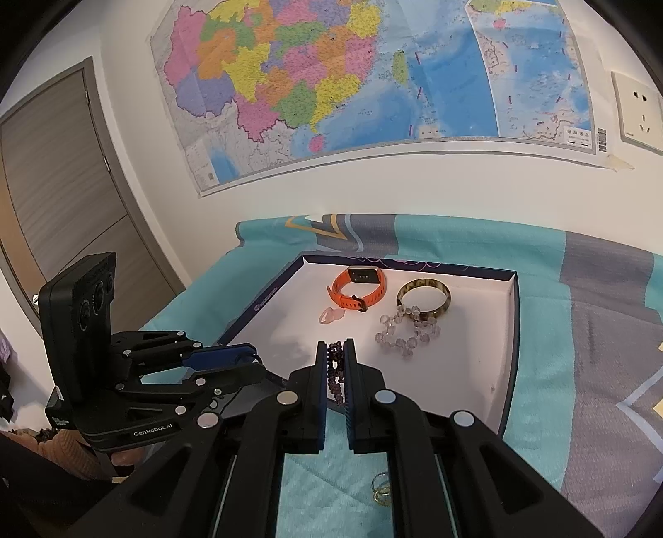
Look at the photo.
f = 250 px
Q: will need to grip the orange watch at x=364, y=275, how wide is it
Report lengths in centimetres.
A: About 6.7 centimetres
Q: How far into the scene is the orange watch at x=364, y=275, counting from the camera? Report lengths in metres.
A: About 0.319 metres
